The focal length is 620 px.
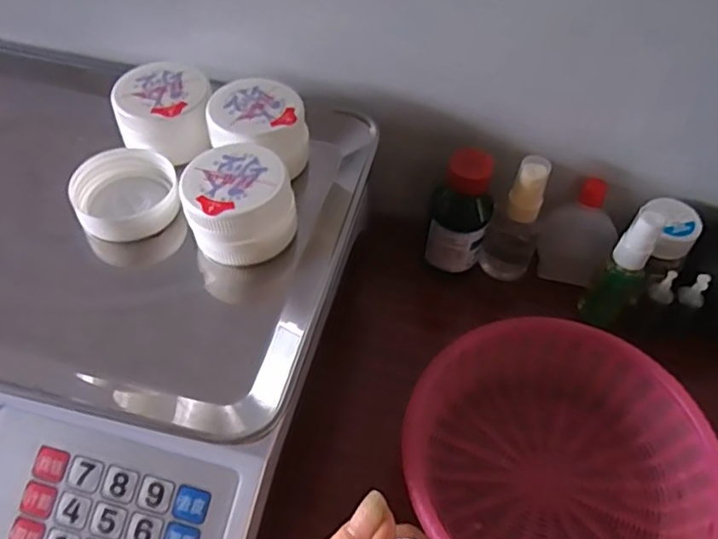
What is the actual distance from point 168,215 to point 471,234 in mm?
202

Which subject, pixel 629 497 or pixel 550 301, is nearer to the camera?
pixel 629 497

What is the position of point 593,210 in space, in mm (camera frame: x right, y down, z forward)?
(165, -42, 435)

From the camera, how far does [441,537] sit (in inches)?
12.00

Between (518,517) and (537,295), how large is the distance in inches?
6.73

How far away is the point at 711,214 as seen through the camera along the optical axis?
0.418 m

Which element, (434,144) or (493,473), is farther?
(434,144)

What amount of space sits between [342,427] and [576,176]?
26.3 cm

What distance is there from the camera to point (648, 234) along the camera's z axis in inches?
14.87

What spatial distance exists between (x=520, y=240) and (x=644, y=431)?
0.486 ft

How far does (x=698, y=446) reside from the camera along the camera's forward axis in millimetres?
344

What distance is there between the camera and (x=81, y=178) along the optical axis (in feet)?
1.167

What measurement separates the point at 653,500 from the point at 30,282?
377 millimetres

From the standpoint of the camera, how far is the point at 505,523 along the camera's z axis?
0.354 meters

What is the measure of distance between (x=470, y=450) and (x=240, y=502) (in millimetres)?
152

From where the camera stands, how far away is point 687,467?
35.1 centimetres

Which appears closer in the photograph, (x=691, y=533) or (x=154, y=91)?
(x=691, y=533)

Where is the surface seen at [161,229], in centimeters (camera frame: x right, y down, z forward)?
(-11.3, -2.3, 35.4)

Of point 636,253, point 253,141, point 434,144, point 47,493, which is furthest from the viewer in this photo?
point 434,144

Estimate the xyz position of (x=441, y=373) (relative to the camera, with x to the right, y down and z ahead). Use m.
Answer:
(0.048, 0.062, 0.364)

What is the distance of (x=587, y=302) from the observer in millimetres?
436

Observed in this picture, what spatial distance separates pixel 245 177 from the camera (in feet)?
1.076

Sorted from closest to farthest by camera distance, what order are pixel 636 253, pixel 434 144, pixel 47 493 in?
pixel 47 493 → pixel 636 253 → pixel 434 144
